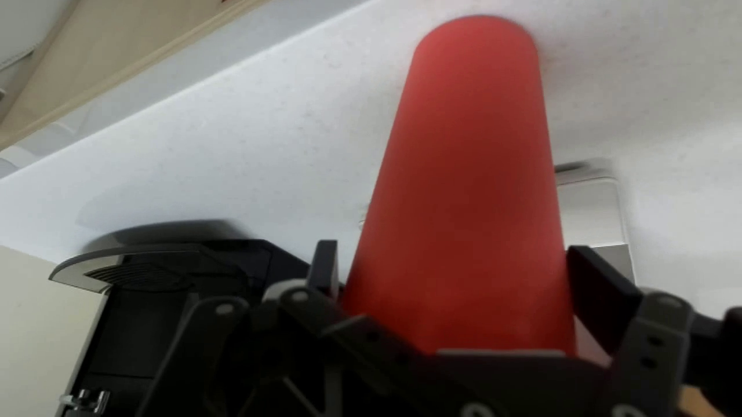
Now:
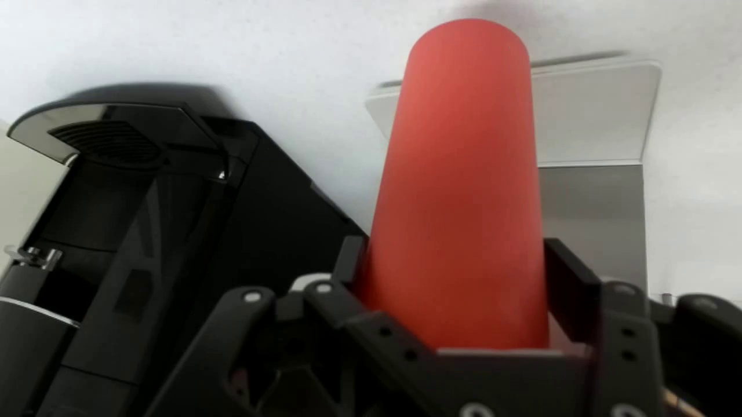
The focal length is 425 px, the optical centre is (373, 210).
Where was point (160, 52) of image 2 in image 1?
[173, 202]
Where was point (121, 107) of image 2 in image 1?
[142, 254]
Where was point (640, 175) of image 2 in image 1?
[627, 251]
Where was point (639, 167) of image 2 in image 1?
[624, 246]
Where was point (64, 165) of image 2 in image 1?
[101, 294]
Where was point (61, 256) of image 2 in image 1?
[110, 396]
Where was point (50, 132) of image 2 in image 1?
[85, 274]
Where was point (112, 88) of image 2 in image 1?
[135, 229]
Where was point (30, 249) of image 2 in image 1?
[81, 393]
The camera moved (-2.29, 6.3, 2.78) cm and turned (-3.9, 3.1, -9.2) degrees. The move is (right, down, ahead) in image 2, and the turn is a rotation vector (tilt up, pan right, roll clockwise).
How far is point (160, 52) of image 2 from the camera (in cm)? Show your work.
Same point in image 1: (173, 202)
Lens distortion: small
Corrected for the turn = (173, 202) rotated by (3.9, -3.1, 9.2) degrees = (149, 138)
Disparity in y = 138 - 52 = 86 px
Pixels from centre = 138 - 210 = -72 px
Depth = (focal length * move down - pixels from centre * move ahead) / disparity = (425 * 6.3 - (-72) * 2.78) / 86 = (2677.5 - (-200.16)) / 86 = 2877.66 / 86 = 33.5 cm
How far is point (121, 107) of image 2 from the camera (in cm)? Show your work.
Same point in image 1: (142, 254)
Lens distortion: small
Corrected for the turn = (142, 254) rotated by (3.9, -3.1, 9.2) degrees = (110, 186)
Disparity in y = 186 - 107 = 79 px
Pixels from centre = 186 - 210 = -24 px
Depth = (focal length * move down - pixels from centre * move ahead) / disparity = (425 * 6.3 - (-24) * 2.78) / 79 = (2677.5 - (-66.72)) / 79 = 2744.22 / 79 = 34.7 cm
